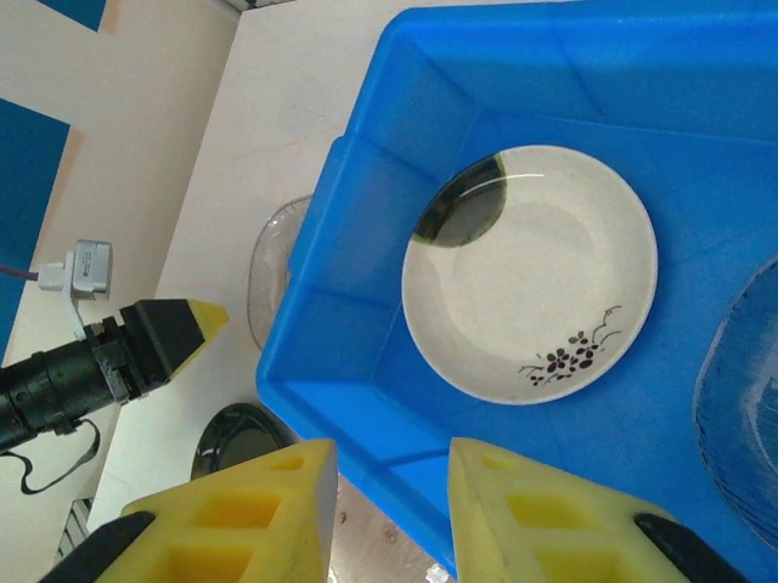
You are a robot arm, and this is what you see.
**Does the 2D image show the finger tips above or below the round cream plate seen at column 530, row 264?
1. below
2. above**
1. below

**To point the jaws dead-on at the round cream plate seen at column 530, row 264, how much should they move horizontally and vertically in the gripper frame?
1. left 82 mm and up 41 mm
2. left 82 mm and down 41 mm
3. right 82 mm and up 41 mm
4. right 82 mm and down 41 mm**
4. right 82 mm and down 41 mm

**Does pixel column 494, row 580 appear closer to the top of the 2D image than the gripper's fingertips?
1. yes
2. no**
2. no

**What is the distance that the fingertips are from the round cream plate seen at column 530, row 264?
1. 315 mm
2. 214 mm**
2. 214 mm

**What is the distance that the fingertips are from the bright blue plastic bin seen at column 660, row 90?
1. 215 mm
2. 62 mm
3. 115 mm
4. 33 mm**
1. 215 mm

